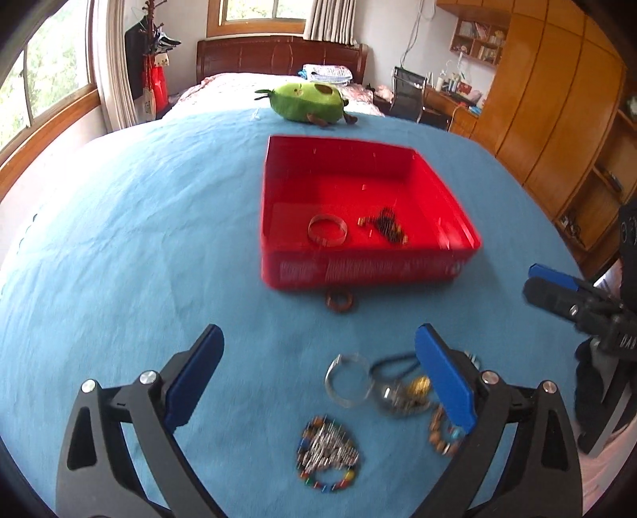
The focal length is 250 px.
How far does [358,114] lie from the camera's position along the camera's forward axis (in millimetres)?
615

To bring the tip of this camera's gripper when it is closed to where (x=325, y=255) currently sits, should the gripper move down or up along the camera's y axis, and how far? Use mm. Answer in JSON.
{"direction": "up", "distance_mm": 40}

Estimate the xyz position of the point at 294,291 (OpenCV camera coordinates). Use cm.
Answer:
(-2.6, 3.1, 24.8)

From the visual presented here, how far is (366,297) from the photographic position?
0.256m

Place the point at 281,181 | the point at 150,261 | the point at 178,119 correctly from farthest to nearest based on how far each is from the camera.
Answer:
the point at 178,119 → the point at 281,181 → the point at 150,261

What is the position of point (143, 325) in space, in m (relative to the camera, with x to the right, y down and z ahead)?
(-0.179, 0.065, 0.195)

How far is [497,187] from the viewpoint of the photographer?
50.4 centimetres

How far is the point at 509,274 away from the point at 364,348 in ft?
0.950

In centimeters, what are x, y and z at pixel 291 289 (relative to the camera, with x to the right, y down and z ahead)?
(-2.9, 2.7, 24.6)

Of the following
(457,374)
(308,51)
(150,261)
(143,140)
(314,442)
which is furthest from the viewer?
(308,51)

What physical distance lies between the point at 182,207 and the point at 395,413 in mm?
357

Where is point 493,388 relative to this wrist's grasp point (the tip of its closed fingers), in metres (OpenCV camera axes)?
(0.059, 0.008, -0.072)

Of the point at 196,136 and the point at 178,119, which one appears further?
the point at 178,119

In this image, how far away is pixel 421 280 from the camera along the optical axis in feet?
0.890

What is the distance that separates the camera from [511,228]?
15.70 inches

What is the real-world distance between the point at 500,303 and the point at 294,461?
320 millimetres

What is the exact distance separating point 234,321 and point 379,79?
3041 millimetres

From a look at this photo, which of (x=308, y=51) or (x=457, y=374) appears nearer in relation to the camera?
(x=457, y=374)

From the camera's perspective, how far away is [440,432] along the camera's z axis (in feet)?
0.565

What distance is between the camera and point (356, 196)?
1.186ft

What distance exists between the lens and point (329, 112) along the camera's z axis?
492 mm

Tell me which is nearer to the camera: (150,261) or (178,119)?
(150,261)

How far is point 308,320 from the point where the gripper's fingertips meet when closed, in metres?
0.104

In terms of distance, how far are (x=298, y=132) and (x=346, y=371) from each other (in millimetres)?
473

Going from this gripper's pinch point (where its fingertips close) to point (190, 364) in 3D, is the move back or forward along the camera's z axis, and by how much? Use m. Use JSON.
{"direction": "back", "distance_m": 0.054}

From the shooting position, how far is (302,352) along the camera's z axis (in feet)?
0.692
